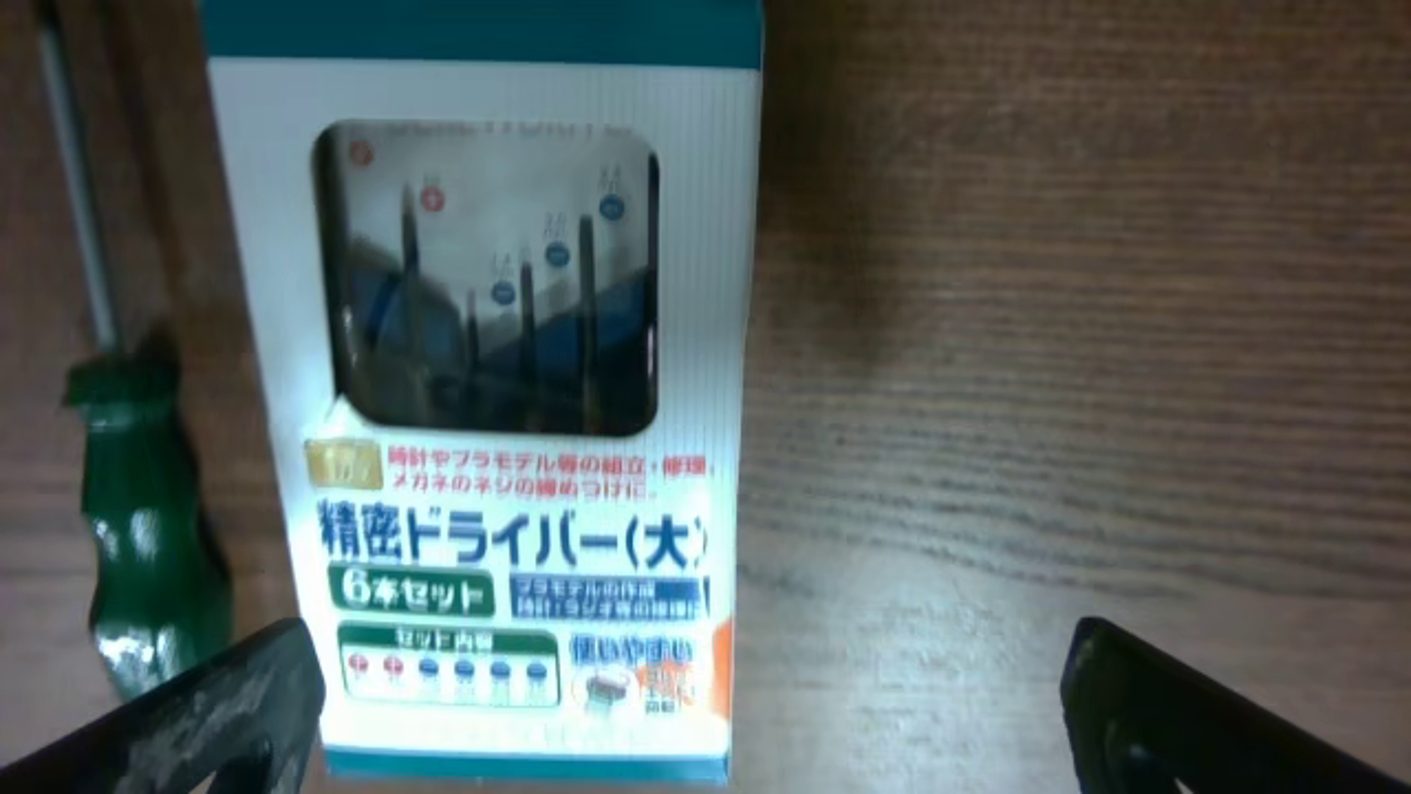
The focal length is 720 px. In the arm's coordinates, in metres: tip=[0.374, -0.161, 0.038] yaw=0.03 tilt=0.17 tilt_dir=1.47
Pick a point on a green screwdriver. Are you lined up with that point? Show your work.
Green screwdriver: at (133, 508)
Where the gripper would land: (695, 570)
Gap right in the image ≈ -0.100 m
Gap up in the image ≈ 0.006 m
Image right, in the arm's axes = (cos(yaw), sin(yaw)) = (cos(0.03), sin(0.03)) = (1.000, 0.030)
Image up, in the arm's axes = (-sin(yaw), cos(yaw)) = (-0.030, 1.000)
Move = gap right * image right + gap up * image up = -0.100 * (1.000, 0.030) + 0.006 * (-0.030, 1.000) = (-0.100, 0.003) m
Goal = tip + move = (0.374, -0.161) + (-0.100, 0.003) = (0.274, -0.158) m
Length of the move = sqrt((-0.100)^2 + 0.003^2) = 0.100 m
Lined up (within 0.02 m)? 0.100 >= 0.02, so no
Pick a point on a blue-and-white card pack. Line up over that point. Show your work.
Blue-and-white card pack: at (519, 398)
Where the gripper would land: (695, 570)
Gap right in the image ≈ -0.027 m
Gap up in the image ≈ 0.029 m
Image right, in the arm's axes = (cos(yaw), sin(yaw)) = (cos(0.03), sin(0.03)) = (1.000, 0.030)
Image up, in the arm's axes = (-sin(yaw), cos(yaw)) = (-0.030, 1.000)
Move = gap right * image right + gap up * image up = -0.027 * (1.000, 0.030) + 0.029 * (-0.030, 1.000) = (-0.028, 0.028) m
Goal = tip + move = (0.374, -0.161) + (-0.028, 0.028) = (0.346, -0.133) m
Length of the move = sqrt((-0.028)^2 + 0.028^2) = 0.040 m
Already lined up (within 0.02 m)? 0.040 >= 0.02, so no
